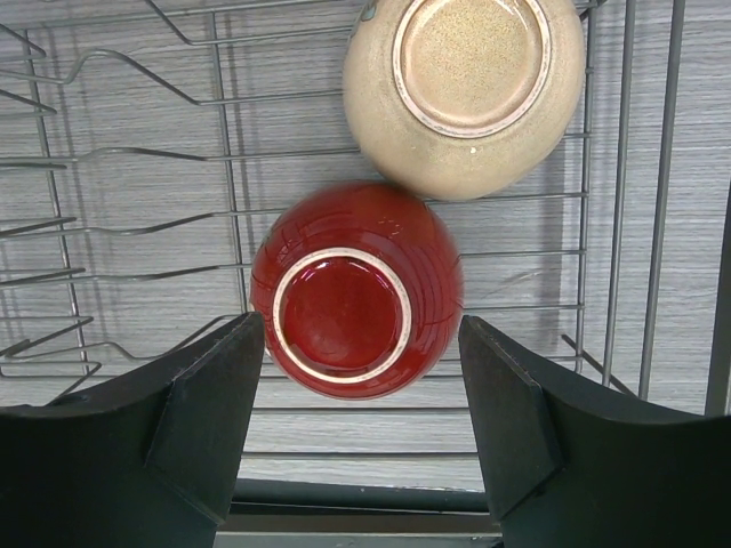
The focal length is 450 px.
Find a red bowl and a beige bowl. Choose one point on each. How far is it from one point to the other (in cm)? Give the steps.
Red bowl: at (356, 274), depth ≈ 18.2 cm
Beige bowl: at (463, 88), depth ≈ 16.9 cm
Gap in the image plane ≈ 8.1 cm
Depth gap = 18.2 − 16.9 = 1.3 cm
Distance = √(gap in the image plane² + depth gap²) = √(8.1² + 1.3²) = 8.2 cm
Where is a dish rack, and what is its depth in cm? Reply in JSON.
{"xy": [168, 128], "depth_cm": 26.6}
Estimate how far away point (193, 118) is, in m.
0.263
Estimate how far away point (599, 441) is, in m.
0.061
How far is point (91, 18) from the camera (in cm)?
25.6
